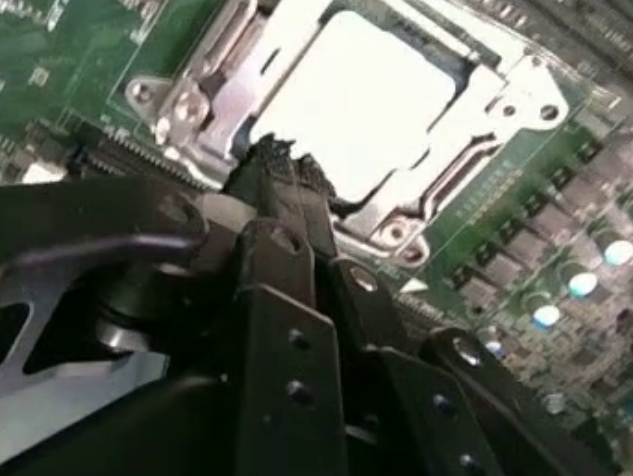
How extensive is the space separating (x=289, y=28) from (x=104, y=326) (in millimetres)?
102

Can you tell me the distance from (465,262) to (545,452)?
13.0 centimetres

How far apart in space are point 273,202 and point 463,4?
0.277ft

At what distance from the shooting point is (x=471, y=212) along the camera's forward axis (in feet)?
0.73

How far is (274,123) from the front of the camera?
0.634ft

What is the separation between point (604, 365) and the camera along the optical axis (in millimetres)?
260

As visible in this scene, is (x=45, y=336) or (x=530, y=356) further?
(x=530, y=356)

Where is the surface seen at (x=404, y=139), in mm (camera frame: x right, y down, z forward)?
(23, -26, 200)

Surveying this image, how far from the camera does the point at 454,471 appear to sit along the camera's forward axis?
83mm

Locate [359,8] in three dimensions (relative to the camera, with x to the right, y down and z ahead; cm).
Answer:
(1.0, -5.6, 18.2)

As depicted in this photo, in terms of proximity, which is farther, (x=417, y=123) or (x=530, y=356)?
(x=530, y=356)

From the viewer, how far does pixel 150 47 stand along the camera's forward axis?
187 mm

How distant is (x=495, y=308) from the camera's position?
0.798 ft

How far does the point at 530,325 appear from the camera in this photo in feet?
0.81

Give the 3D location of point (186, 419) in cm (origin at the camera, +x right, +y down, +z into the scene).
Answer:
(-1.4, 2.0, 7.9)

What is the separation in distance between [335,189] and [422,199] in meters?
0.03

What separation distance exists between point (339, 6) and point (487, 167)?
6.5cm

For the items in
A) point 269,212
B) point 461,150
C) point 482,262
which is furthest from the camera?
point 482,262

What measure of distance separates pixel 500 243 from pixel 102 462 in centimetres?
17.5

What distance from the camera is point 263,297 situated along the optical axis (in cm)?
9.8

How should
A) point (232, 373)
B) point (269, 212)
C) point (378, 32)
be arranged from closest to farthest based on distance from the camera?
point (232, 373) → point (269, 212) → point (378, 32)

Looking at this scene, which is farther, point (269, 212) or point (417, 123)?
point (417, 123)

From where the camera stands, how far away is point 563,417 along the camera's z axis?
0.27 m
